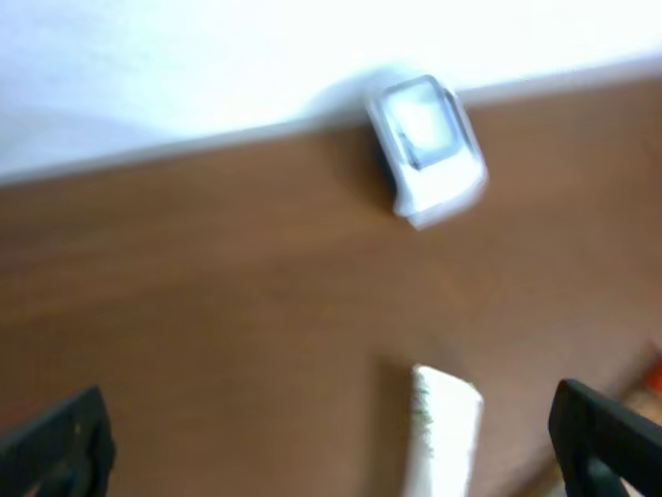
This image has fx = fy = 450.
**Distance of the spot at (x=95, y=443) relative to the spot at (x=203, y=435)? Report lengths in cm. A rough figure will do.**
roughly 33 cm

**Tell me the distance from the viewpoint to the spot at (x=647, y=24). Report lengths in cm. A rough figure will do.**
roughly 56 cm

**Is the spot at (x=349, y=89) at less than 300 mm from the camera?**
no

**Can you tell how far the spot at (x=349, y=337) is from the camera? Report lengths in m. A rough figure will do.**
roughly 0.44 m

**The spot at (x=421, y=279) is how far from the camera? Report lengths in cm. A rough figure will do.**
roughly 47 cm

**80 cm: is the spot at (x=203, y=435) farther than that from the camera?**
no

